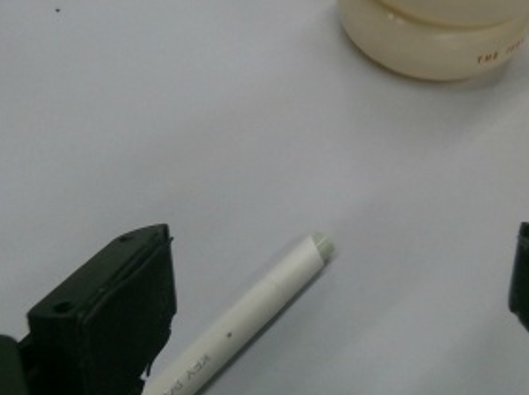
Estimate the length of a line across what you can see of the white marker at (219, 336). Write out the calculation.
Physical span ≈ 1.2 cm
Opposite edges: (210, 327), (235, 353)
Span in the image = √((235 - 210)² + (353 - 327)²) = 36 px
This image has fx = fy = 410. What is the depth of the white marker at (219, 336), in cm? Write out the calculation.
Depth = focal length · physical span / span in the image = 410 · 1.2 / 36 = 13.7 cm
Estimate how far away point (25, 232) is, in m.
0.164
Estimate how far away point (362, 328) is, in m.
0.153
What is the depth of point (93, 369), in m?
0.064
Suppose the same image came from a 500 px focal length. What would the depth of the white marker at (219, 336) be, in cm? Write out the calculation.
Depth = focal length · physical span / span in the image = 500 · 1.2 / 36 = 16.7 cm
